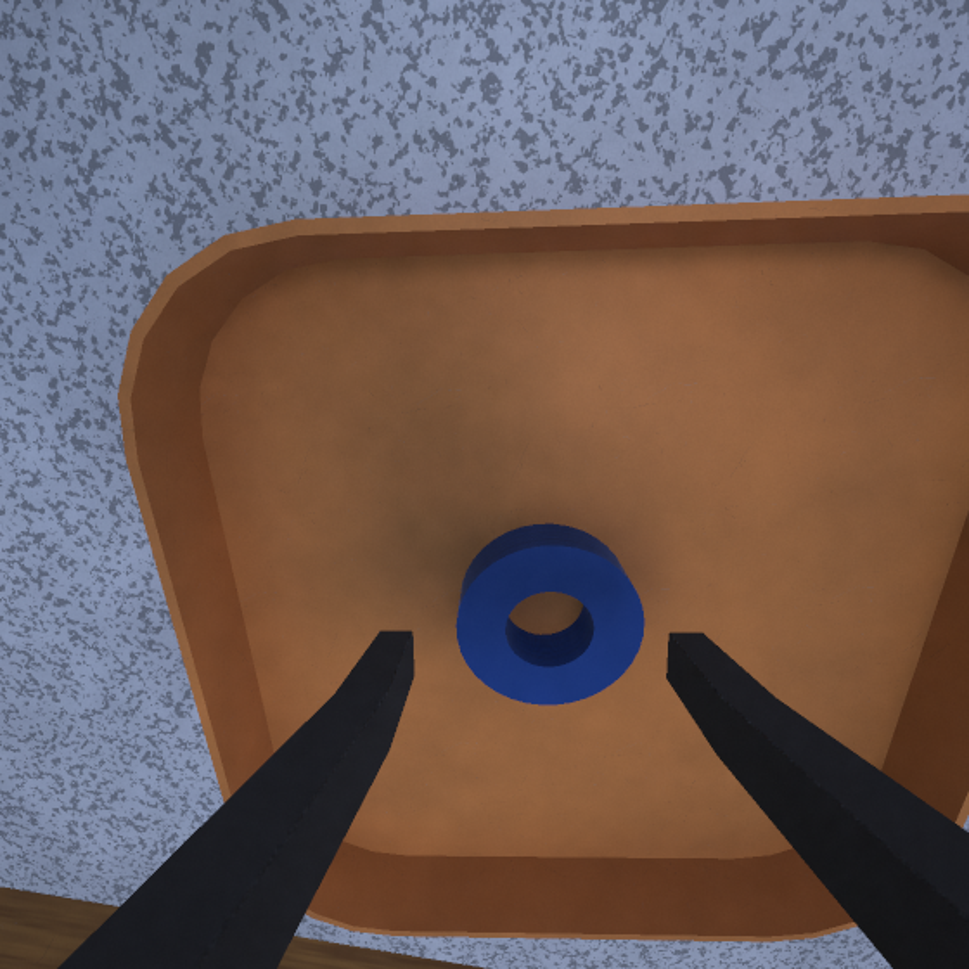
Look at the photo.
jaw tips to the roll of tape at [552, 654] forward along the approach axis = 54 mm
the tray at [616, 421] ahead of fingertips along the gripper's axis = 52 mm
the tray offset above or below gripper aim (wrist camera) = 59 mm up
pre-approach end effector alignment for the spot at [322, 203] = 66 mm to the left, 127 mm up
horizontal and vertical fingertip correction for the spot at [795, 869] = 132 mm to the right, 154 mm down
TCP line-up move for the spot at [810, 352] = 93 mm to the right, 81 mm up
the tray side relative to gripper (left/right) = right
